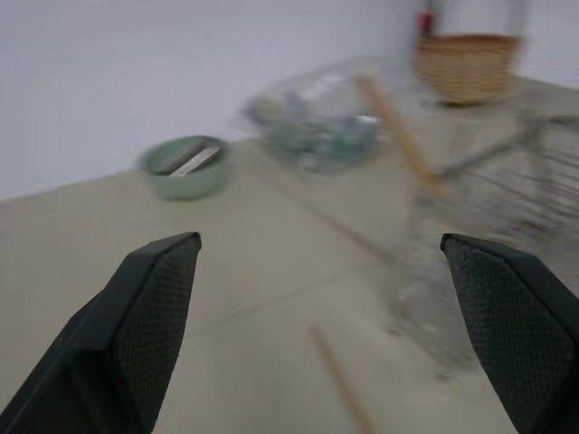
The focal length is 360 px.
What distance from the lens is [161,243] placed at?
0.285 ft

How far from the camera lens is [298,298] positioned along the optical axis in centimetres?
35.3

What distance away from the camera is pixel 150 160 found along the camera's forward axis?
0.558 m

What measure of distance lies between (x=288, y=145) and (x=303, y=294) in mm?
268

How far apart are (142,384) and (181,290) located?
0.025 metres

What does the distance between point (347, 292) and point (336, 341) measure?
2.32 inches

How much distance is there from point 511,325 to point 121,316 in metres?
0.075

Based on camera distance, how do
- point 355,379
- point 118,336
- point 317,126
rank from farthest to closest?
point 317,126 → point 355,379 → point 118,336

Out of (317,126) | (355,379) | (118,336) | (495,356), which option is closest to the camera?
(118,336)

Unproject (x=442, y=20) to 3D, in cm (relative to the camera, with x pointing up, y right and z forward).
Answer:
(43.6, 33.2, 76.5)

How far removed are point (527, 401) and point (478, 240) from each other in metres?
0.040

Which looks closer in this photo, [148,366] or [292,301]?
[148,366]

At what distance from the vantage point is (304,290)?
0.361m

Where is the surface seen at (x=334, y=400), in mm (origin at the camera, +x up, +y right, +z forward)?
(-134, 34, 267)

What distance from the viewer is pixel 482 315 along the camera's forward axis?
8.3 cm

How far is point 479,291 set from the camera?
0.278ft

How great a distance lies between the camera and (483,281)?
0.083 metres

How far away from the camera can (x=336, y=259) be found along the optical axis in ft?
1.291

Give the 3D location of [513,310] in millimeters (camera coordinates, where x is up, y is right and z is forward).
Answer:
(-18, 45, 72)

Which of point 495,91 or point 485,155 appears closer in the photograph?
point 485,155

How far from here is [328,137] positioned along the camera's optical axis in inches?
20.80

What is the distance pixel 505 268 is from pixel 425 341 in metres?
0.248

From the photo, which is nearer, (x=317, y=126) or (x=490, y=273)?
(x=490, y=273)
